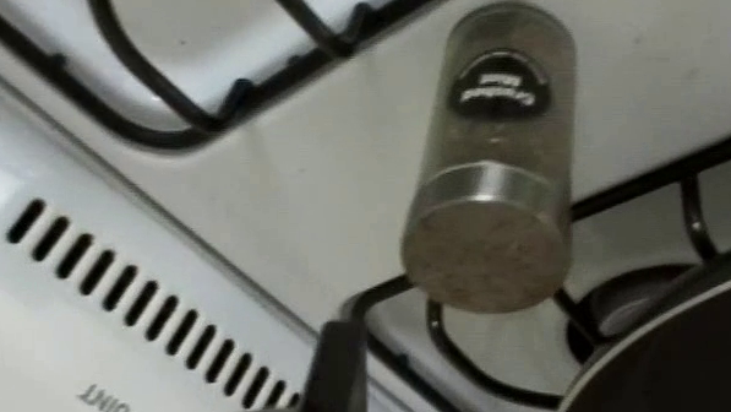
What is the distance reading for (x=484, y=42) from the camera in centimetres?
26.7

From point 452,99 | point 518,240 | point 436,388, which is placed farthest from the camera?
point 436,388

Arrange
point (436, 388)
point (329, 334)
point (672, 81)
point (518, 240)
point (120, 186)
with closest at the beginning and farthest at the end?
point (329, 334)
point (518, 240)
point (672, 81)
point (120, 186)
point (436, 388)

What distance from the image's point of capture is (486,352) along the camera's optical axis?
42.7 cm

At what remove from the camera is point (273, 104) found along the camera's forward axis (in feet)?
1.079

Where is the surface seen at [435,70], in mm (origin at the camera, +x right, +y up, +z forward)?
(24, 45, 304)

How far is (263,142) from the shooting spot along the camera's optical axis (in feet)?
1.125

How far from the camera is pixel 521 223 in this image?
221mm

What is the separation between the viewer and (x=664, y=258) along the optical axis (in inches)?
14.69

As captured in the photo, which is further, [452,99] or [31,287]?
[31,287]

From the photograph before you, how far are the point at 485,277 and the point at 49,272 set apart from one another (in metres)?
0.183

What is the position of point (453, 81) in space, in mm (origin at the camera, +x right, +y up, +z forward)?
(26, 36, 260)

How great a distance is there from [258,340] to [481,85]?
193mm

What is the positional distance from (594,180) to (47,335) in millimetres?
209

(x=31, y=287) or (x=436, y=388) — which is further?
(x=436, y=388)

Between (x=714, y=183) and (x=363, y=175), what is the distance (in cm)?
13.1

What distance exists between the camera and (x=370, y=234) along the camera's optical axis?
0.367 m

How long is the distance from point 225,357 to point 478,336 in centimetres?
11.8

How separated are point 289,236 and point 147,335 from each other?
69 millimetres

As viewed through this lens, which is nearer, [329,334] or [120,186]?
[329,334]

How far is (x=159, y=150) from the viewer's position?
35.4 cm

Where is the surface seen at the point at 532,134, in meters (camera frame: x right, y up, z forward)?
(0.045, 0.019, 0.238)

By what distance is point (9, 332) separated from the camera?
1.086 feet
